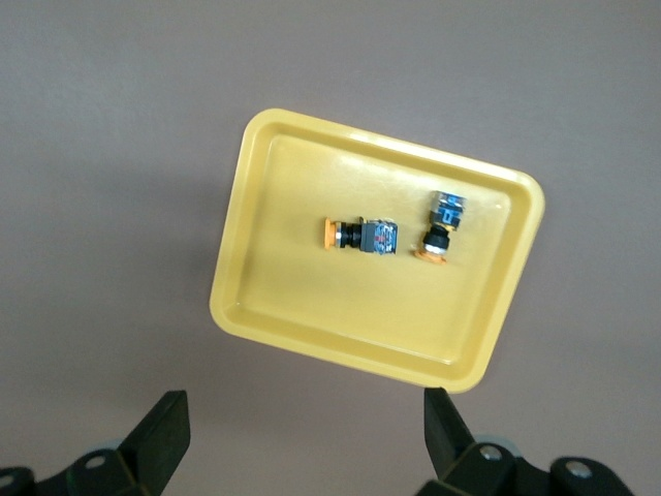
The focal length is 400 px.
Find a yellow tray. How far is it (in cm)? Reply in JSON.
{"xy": [409, 319], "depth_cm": 48.4}
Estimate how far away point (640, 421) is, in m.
0.486
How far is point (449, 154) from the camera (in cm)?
42.6
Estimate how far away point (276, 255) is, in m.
0.480
